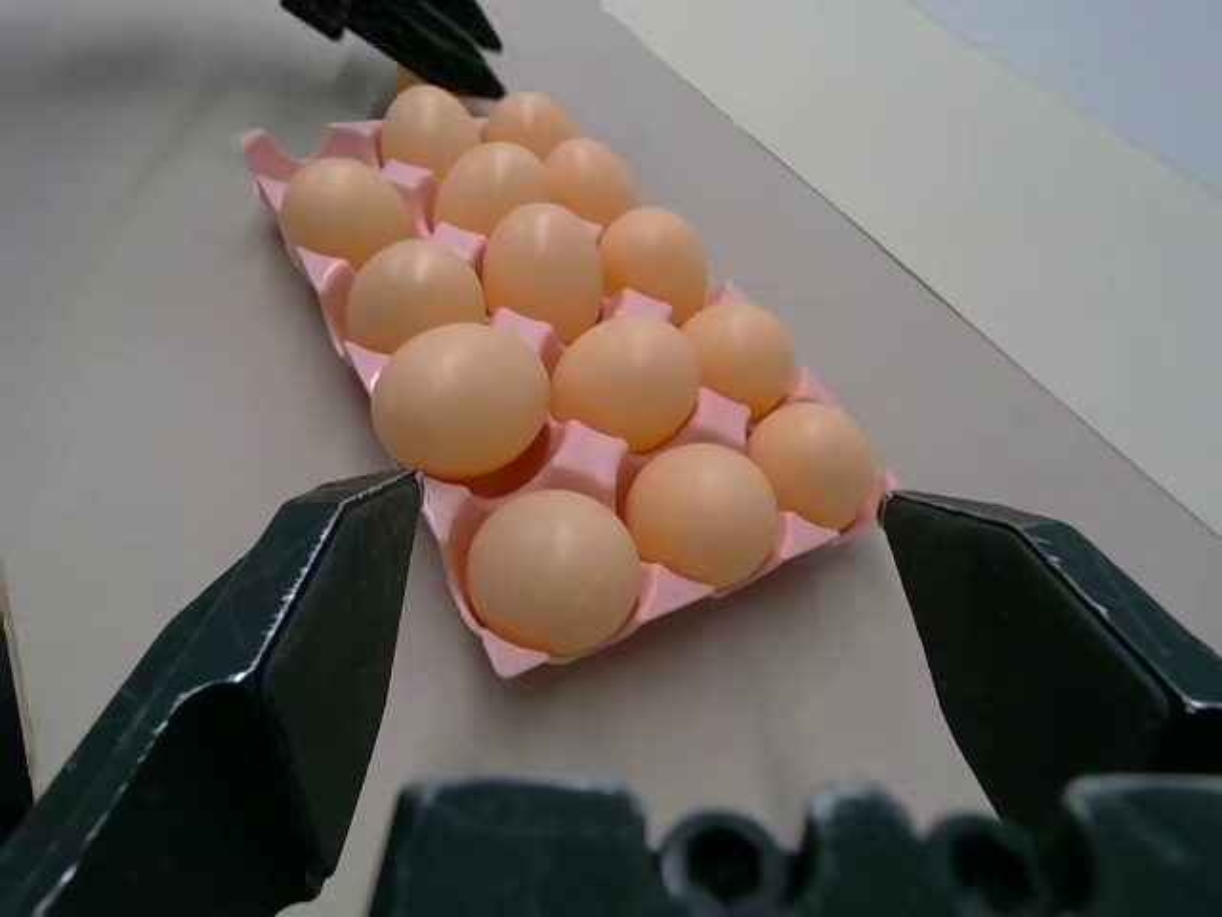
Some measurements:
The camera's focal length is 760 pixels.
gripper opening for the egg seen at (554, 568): 4.0 centimeters
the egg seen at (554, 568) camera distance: 16.9 centimeters
